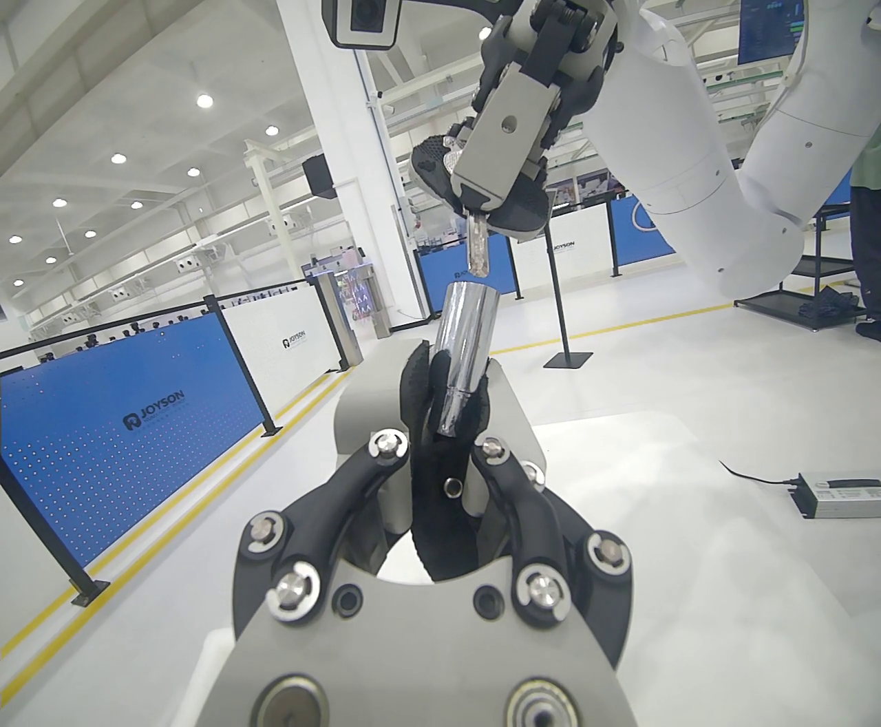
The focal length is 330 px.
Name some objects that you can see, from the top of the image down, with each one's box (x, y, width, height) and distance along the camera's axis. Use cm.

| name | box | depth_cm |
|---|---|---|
| black speaker | [302, 154, 35, 46] | 460.9 |
| blue barrier panel | [611, 196, 64, 70] | 454.1 |
| white barrier panel | [511, 204, 102, 87] | 472.0 |
| black stanchion post | [543, 222, 50, 147] | 243.8 |
| blue barrier panel | [419, 233, 97, 80] | 531.0 |
| white barrier panel | [224, 284, 116, 128] | 316.8 |
| black stanchion post | [204, 295, 78, 142] | 276.5 |
| blue barrier panel | [0, 315, 262, 251] | 161.8 |

